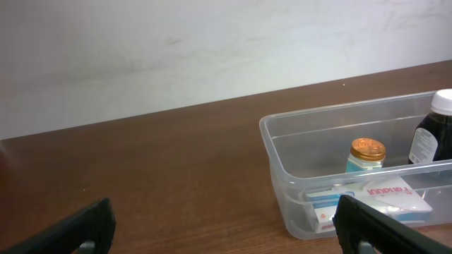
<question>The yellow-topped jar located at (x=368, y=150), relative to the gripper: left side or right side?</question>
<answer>right</answer>
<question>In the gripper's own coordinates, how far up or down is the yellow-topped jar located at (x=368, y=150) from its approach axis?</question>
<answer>down 86 millimeters</answer>
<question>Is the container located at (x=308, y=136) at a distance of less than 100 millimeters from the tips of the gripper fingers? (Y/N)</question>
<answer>N</answer>
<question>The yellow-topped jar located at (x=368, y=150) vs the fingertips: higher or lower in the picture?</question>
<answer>higher</answer>
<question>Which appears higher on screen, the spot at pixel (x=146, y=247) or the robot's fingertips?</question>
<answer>the robot's fingertips</answer>
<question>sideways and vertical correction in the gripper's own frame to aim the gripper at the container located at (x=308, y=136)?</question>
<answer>right 116 millimeters and down 83 millimeters</answer>
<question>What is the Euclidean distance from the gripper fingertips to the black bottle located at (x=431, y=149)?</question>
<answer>321 millimeters</answer>
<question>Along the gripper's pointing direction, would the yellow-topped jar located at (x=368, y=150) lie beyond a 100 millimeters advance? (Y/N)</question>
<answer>Y</answer>
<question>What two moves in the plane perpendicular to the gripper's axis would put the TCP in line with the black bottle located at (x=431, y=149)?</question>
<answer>right 258 millimeters and down 78 millimeters</answer>
